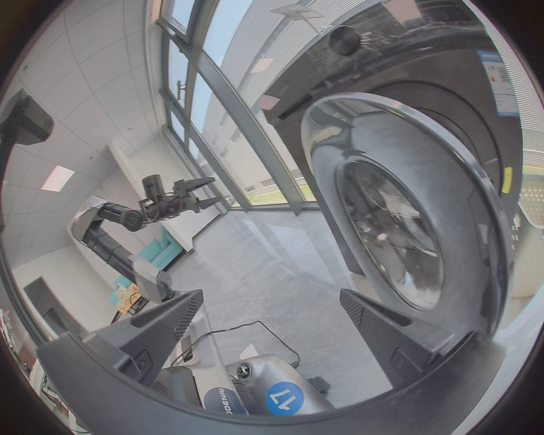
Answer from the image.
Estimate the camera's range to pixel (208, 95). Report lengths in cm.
139 centimeters.
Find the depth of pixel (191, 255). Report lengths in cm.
274 centimeters, roughly.
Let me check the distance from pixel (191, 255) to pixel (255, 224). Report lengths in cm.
It comes to 173 centimeters.
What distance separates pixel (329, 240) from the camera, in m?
0.96 meters from the camera.
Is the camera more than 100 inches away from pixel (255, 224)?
No
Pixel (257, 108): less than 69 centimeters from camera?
No
